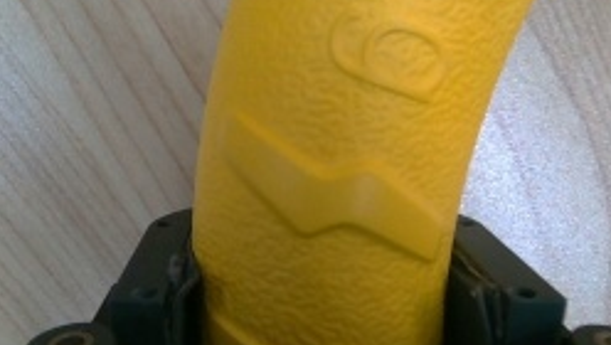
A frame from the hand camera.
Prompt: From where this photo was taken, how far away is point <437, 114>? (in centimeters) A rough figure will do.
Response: ~6 cm

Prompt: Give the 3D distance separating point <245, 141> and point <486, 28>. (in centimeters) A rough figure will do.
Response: ~3 cm

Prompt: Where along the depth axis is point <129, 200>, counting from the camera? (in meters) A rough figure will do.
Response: ~0.11 m

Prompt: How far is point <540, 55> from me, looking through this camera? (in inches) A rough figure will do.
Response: ~4 in

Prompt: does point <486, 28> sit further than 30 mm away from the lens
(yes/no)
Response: yes

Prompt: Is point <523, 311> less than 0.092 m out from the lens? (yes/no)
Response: yes

